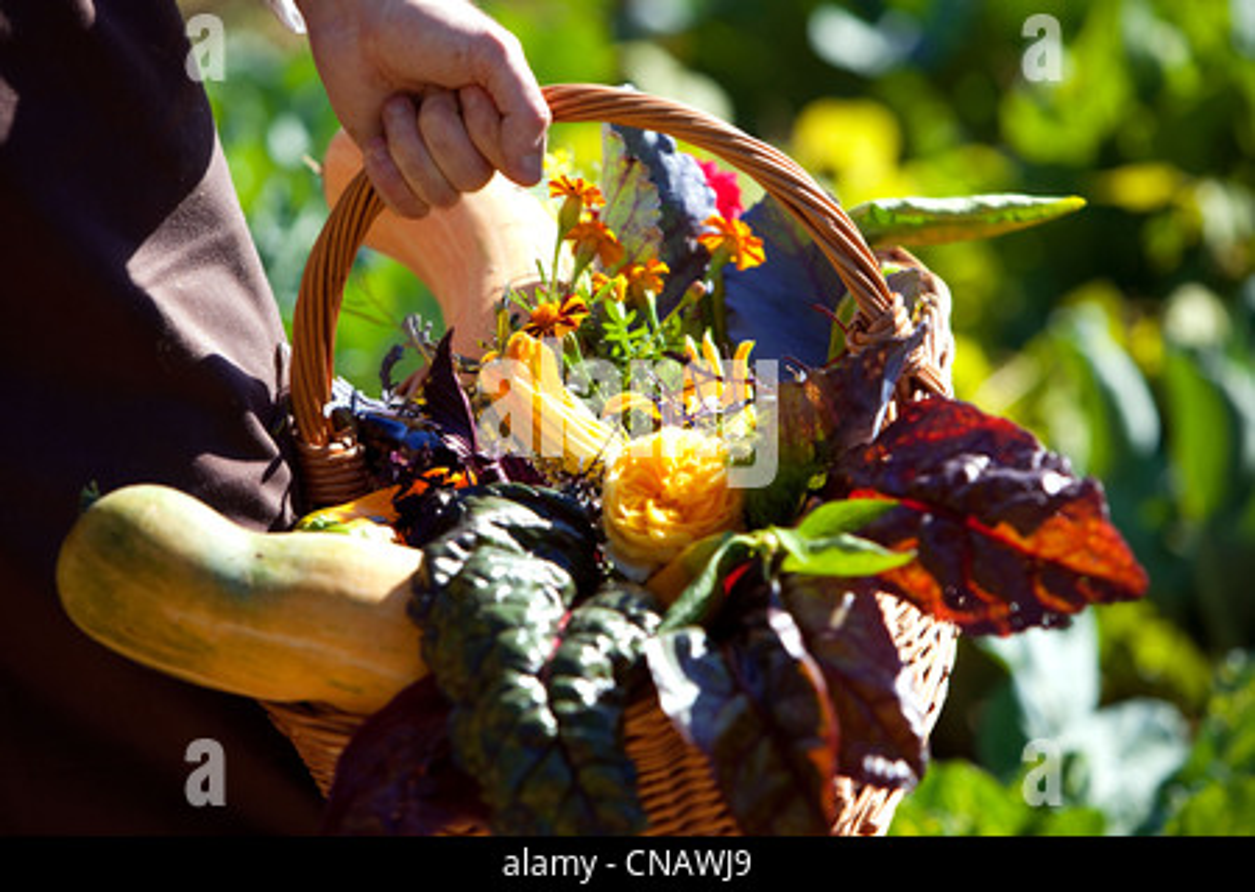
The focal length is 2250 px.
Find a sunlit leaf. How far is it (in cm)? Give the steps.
Position in the image: (988, 522)
Endpoints: (854, 450), (1136, 597)
Size in pixels = √((1136 − 854)² + (597 − 450)²) = 318 px
Actual size ≈ 15.4 cm
Distance = focal length × actual size ÷ size in pixels = 2250 × 15.4 ÷ 318 = 109.0 cm
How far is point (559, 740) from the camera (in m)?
1.03
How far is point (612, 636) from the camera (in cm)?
106.6
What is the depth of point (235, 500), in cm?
119.9
